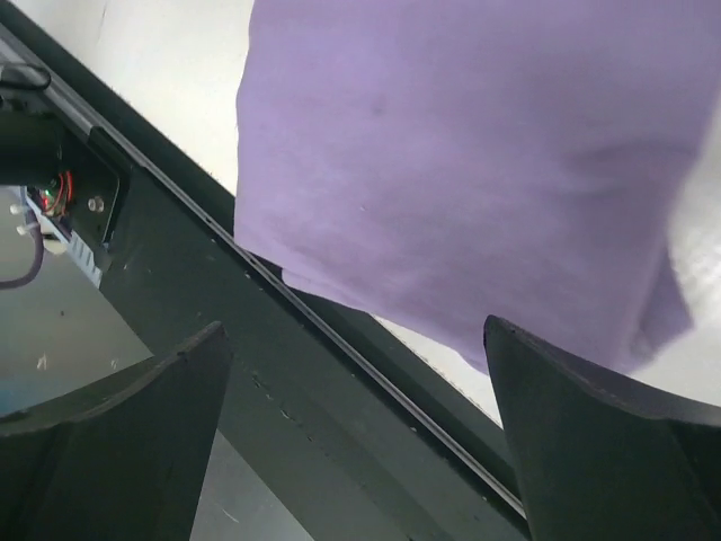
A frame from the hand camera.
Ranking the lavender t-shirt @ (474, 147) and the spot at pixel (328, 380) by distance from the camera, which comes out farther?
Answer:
spot at pixel (328, 380)
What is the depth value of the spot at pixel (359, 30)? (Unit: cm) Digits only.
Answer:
24.5
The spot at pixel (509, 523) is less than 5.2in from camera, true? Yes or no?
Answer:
No
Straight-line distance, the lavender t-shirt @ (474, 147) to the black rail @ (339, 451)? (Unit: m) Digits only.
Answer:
0.207
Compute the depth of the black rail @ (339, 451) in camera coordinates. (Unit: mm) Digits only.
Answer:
292
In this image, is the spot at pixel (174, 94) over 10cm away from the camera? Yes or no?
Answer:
Yes
